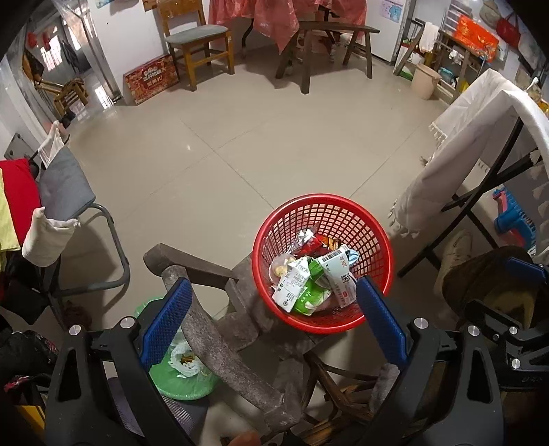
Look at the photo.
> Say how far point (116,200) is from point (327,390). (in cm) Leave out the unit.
111.7
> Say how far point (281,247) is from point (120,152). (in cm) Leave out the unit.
121.9
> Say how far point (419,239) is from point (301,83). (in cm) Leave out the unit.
125.9
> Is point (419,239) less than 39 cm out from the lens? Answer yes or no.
No.
